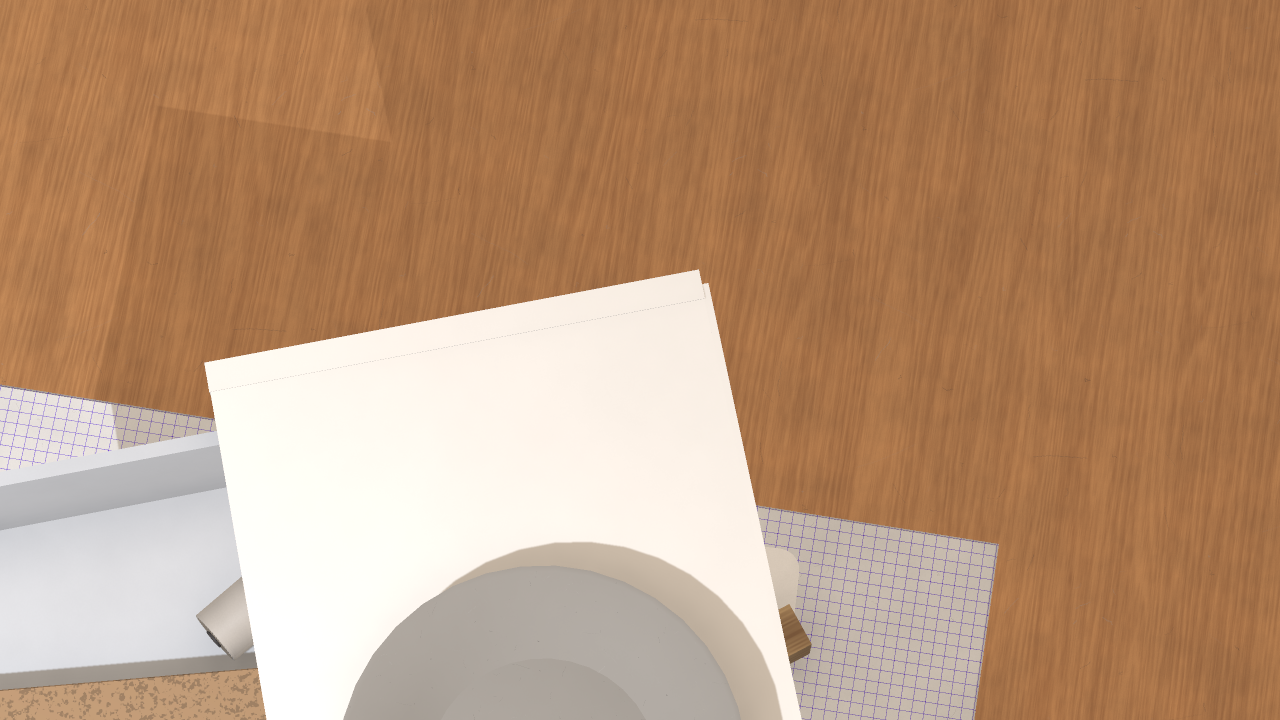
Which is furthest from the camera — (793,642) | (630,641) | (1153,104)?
(1153,104)

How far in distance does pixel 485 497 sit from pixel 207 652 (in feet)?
0.692

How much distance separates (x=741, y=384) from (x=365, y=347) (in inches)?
50.94

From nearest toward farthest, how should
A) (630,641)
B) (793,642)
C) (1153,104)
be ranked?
1. (630,641)
2. (793,642)
3. (1153,104)

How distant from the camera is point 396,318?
3242 millimetres

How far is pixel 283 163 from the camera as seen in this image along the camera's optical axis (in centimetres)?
328.3

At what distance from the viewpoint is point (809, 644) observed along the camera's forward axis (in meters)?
2.422

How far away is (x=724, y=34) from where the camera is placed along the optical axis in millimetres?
3319

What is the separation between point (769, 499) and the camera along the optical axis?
319.6 centimetres

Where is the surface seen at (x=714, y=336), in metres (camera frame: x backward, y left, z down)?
(-1.956, -0.040, -0.013)

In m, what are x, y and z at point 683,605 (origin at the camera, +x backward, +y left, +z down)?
(-1.914, -0.023, 0.128)

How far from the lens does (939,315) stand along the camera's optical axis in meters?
3.244

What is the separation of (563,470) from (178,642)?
0.850ft

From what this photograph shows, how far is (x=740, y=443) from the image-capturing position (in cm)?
193.9

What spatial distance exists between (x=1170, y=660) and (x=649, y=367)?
1.312 meters

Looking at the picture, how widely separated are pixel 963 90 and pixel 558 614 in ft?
4.897

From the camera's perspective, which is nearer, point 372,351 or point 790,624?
point 372,351

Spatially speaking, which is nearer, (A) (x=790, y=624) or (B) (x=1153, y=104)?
(A) (x=790, y=624)

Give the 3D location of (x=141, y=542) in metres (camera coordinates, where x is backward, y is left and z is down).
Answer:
(-2.053, 0.280, 0.102)

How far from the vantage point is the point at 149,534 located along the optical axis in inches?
80.89

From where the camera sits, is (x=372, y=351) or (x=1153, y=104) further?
(x=1153, y=104)

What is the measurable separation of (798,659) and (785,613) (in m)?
0.040

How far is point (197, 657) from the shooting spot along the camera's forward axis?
203.5 centimetres
